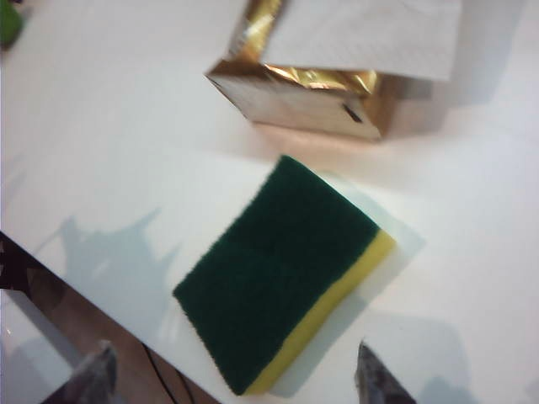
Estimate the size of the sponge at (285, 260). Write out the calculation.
Real size ~ 10.2 cm
Edges: (208, 349), (342, 196)
Apparent size = sqrt((342 - 208)**2 + (349 - 196)**2) = 203 px
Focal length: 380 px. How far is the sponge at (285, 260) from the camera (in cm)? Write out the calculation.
Depth = focal length * real size / apparent size = 380 * 10.2 / 203 = 19.1 cm
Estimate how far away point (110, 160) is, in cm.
34.8
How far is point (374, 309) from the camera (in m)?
0.184
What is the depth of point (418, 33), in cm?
16.8
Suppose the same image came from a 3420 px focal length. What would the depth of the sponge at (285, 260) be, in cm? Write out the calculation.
Depth = focal length * real size / apparent size = 3420 * 10.2 / 203 = 171.8 cm
